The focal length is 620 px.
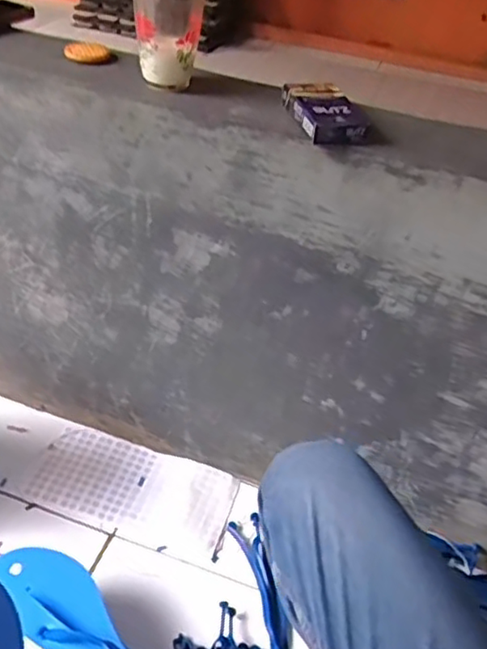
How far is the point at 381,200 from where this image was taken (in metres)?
0.55

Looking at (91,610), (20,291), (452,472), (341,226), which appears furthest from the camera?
(20,291)

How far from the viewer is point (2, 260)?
0.78 m

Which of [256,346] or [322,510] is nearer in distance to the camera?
[322,510]

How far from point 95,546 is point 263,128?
1.828 ft

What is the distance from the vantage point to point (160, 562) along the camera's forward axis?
788 millimetres

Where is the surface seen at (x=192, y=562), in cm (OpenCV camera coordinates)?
(-6.3, 29.4, 78.6)

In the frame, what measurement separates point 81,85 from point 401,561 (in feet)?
1.67

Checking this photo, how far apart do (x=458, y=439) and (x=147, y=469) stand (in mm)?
418

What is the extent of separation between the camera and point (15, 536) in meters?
0.80

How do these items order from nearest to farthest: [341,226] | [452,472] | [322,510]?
[322,510]
[341,226]
[452,472]

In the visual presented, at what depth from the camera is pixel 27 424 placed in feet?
3.01

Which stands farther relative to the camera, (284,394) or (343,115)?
(284,394)

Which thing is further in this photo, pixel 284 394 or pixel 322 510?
pixel 284 394

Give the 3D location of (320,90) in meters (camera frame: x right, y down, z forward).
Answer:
(0.073, -0.220, 0.566)

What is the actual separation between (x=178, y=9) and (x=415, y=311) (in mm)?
363

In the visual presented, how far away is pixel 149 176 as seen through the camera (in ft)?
2.05

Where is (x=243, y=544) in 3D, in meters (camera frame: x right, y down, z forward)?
(0.001, 0.279, 0.805)

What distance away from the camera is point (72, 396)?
901 mm

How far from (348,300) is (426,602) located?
28.2cm

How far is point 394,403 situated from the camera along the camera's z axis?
696 millimetres

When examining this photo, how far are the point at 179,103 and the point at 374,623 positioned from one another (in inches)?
18.40

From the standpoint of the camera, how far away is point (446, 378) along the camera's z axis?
64.8 cm
